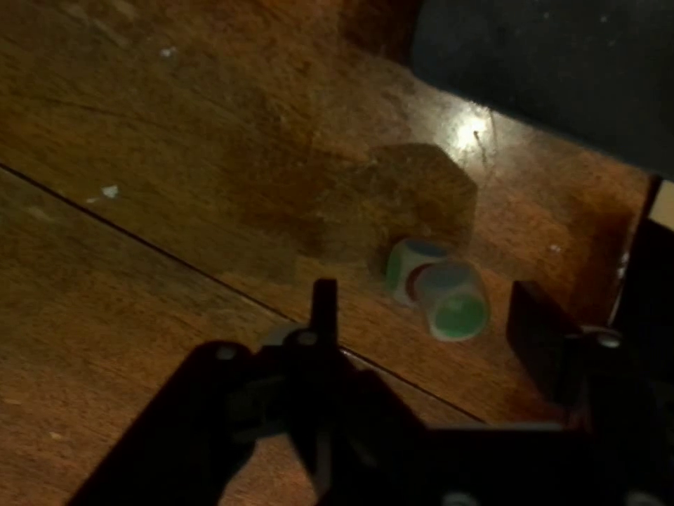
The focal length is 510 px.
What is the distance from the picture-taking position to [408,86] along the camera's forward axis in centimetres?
16.9

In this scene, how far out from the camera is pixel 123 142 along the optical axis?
6.53 inches

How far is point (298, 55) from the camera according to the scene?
161mm

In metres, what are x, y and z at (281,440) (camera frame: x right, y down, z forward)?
(-0.025, 0.083, 0.227)

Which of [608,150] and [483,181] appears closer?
[608,150]

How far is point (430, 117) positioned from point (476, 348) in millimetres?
98

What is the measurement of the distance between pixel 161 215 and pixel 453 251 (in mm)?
107

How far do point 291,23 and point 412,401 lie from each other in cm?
15.7

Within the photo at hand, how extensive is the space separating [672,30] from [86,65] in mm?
174

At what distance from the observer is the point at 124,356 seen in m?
0.20

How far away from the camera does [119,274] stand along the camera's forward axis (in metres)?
0.18

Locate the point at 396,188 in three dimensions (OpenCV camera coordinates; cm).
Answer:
(2.1, -2.3, 18.2)

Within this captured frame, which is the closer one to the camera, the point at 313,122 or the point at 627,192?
the point at 313,122

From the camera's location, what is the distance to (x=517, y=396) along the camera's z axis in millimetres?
228

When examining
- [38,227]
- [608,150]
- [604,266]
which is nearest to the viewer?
[608,150]

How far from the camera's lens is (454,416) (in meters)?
0.23

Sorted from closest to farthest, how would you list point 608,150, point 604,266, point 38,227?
point 608,150
point 38,227
point 604,266

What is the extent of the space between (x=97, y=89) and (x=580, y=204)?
6.75 inches

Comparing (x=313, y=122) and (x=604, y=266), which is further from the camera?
(x=604, y=266)

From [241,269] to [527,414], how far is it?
145 mm

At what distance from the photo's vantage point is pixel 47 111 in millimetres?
160

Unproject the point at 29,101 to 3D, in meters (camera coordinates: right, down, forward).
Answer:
(-0.095, -0.047, 0.158)

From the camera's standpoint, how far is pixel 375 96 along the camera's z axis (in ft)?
0.55
